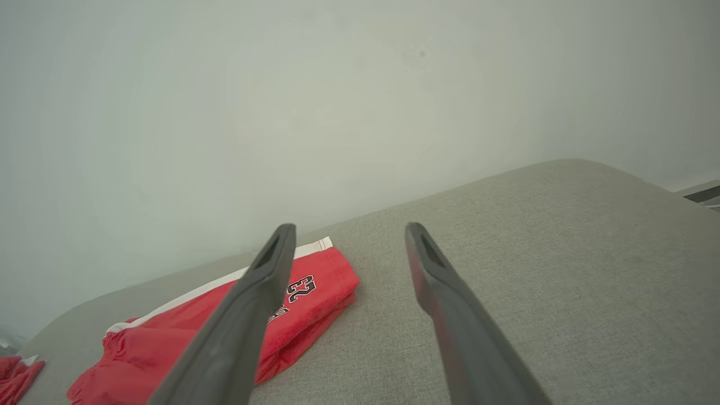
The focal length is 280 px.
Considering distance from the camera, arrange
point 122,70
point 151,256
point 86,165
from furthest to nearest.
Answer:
point 151,256
point 86,165
point 122,70

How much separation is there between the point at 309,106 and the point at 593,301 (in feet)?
1.626

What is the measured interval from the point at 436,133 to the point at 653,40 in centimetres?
44.1

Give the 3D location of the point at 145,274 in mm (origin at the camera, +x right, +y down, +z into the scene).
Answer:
(-544, 189, 693)

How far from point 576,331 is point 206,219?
668 millimetres

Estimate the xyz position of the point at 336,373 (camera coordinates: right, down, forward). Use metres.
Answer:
(-0.019, 0.142, 0.225)

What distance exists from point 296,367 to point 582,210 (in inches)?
13.73

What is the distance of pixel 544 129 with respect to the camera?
0.556 m

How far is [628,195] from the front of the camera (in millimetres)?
316

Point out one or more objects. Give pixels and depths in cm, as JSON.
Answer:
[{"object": "shorts", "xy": [332, 276], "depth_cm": 28.8}]

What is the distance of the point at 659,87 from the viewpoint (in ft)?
1.709

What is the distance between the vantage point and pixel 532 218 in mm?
320

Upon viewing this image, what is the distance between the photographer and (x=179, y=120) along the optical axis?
52.7 cm

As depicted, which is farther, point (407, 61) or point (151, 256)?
point (151, 256)

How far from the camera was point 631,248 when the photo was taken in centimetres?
24.8

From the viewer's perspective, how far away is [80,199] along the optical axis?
1.944 feet

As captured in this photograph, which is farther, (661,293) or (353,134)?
(353,134)

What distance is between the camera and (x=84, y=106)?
0.505 m
